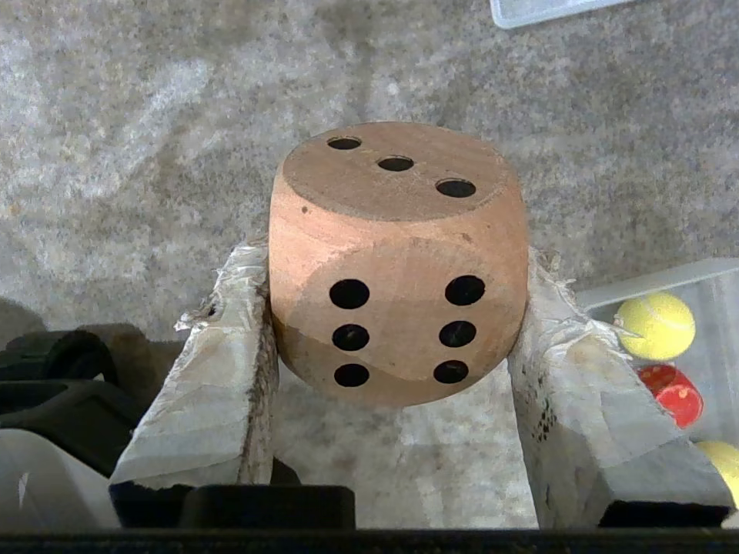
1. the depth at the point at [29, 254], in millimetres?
~521 millimetres.
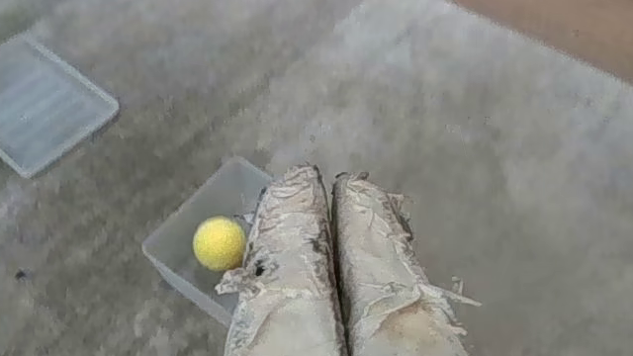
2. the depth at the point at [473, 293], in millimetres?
~778 millimetres.
